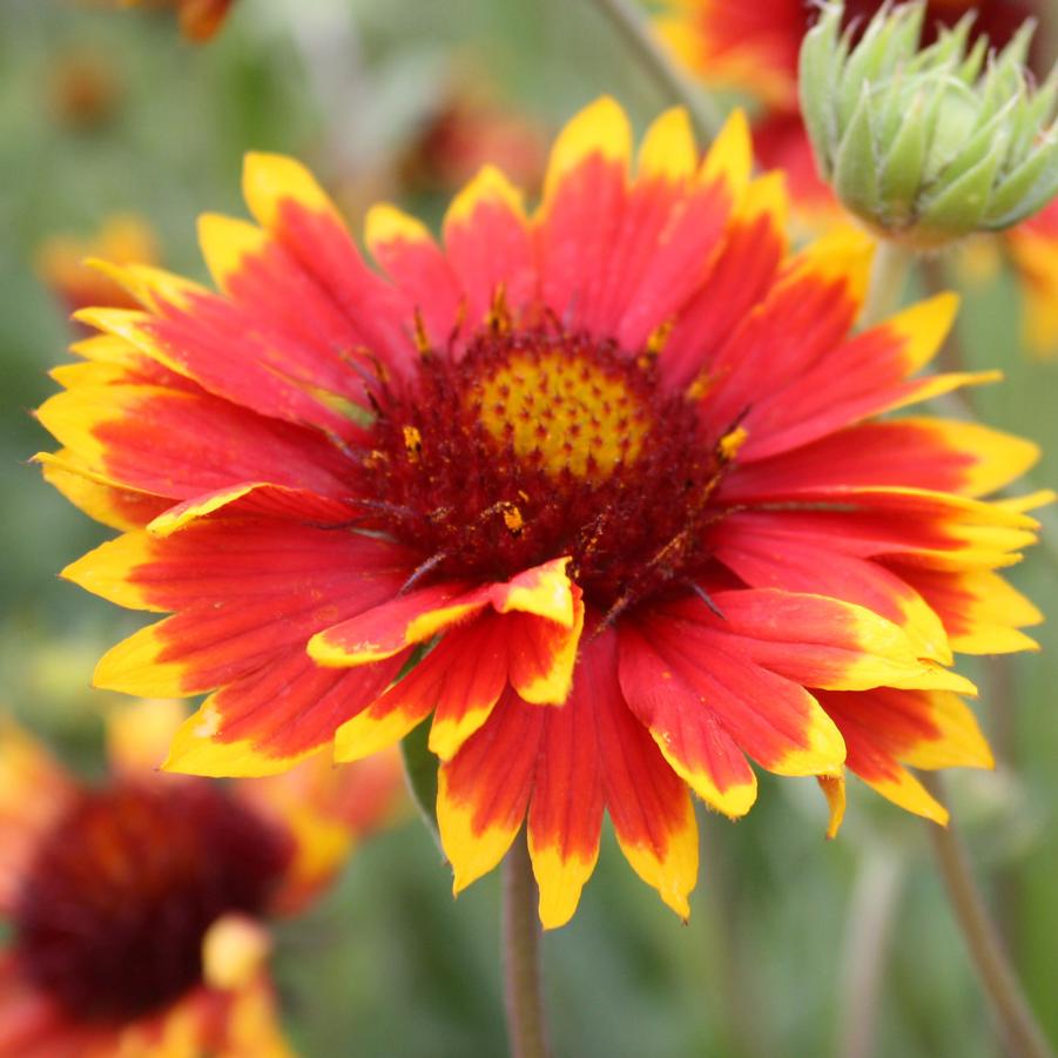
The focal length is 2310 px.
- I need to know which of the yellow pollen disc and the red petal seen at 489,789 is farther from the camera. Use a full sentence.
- Out of the yellow pollen disc and the red petal seen at 489,789, the one further from the camera is the yellow pollen disc.
